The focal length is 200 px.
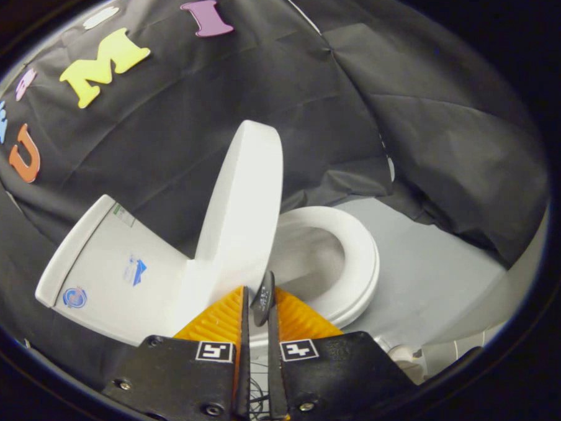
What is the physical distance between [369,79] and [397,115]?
0.572ft

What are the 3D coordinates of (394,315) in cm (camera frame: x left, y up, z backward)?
(-39.3, -38.9, -48.4)

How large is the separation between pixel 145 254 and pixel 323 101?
0.93 m

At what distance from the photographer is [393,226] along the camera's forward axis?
805 mm

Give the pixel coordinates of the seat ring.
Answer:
(359, 262)

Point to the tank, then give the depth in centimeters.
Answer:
(108, 262), 28.5 centimeters

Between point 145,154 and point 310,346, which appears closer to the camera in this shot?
point 310,346

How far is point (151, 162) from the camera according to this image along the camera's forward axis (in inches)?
28.75

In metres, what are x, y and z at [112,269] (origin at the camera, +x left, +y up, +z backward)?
(0.342, -0.146, -0.286)

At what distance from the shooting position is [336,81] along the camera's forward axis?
641 mm

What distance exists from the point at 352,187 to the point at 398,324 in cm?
81.4

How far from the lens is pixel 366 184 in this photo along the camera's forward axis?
1.01 metres

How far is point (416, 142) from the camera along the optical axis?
0.55m

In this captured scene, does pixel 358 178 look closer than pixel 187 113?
No

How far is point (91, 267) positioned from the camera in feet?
0.77

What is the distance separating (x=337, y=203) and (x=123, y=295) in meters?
1.06

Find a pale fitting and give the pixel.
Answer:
(405,355)

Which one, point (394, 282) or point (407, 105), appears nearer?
point (407, 105)

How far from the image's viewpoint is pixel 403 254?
669mm

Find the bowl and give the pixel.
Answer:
[310, 262]

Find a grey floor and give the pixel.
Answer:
(437, 273)

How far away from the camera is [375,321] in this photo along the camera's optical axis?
497mm
